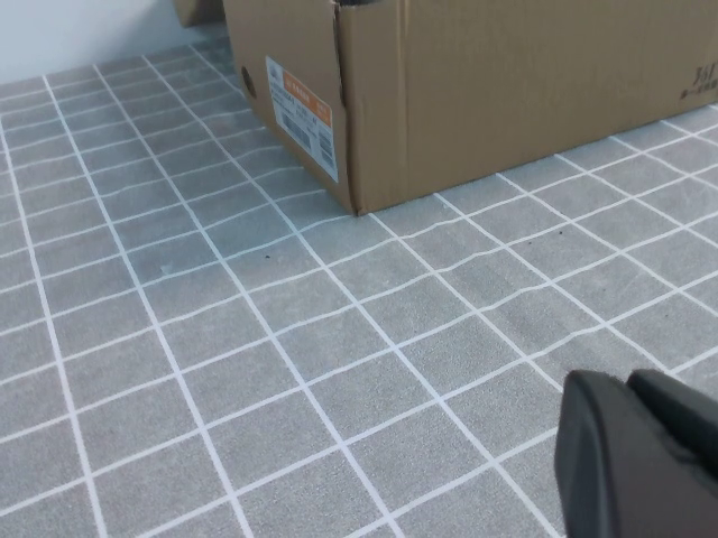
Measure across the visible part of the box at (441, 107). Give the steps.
Physical size ≈ 33.4 cm
Opposite edges: (252, 107), (697, 107)
Size in the image = 697 - 252 = 445 px
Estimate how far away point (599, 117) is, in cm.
47.2
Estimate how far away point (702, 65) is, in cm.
49.1
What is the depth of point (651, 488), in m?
0.07
